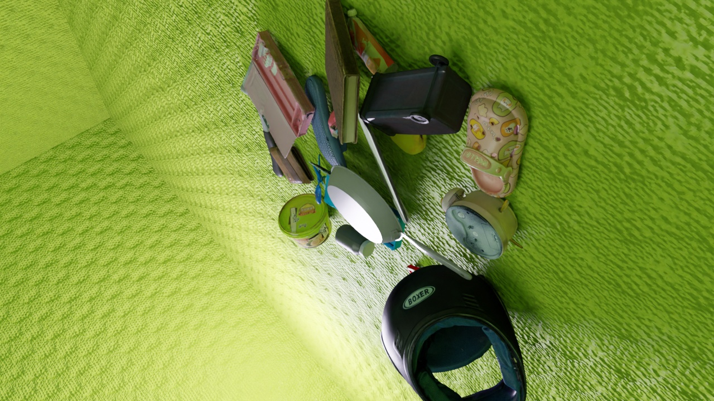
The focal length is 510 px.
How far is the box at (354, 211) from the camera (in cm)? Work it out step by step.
Edge pixels: (310, 163), (401, 236)
Physical span across the line of sight ≈ 26.5 cm
Span in pixels = √((401 − 310)² + (236 − 163)²) = 117 px
Depth = focal length × physical span / span in pixels = 510 × 26.5 / 117 = 115.5 cm
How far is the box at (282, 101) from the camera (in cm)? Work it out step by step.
Edge pixels: (263, 31), (286, 157)
Physical span across the line of sight ≈ 28.5 cm
Span in pixels = √((286 − 263)² + (157 − 31)²) = 128 px
Depth = focal length × physical span / span in pixels = 510 × 28.5 / 128 = 113.6 cm
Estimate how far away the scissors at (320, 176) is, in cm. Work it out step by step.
Edge pixels: (319, 153), (325, 203)
Physical span across the line of sight ≈ 12.4 cm
Span in pixels = √((325 − 319)² + (203 − 153)²) = 50 px
Depth = focal length × physical span / span in pixels = 510 × 12.4 / 50 = 126.5 cm
